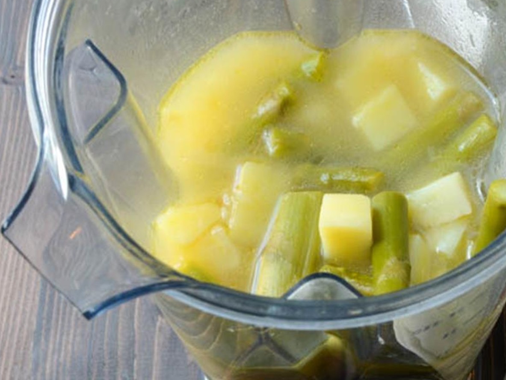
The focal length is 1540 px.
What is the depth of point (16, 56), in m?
0.677
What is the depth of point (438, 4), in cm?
57.9
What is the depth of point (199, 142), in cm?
55.6
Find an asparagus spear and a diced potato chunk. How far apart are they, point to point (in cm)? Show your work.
Asparagus spear: at (288, 243), depth: about 51.8 cm
Diced potato chunk: at (254, 201), depth: about 53.6 cm
Gap across the image: about 1.8 cm
Depth gap = 53.6 - 51.8 = 1.8 cm
Distance = sqrt(gap across the image^2 + depth gap^2) = sqrt(1.8^2 + 1.8^2) = 2.5 cm
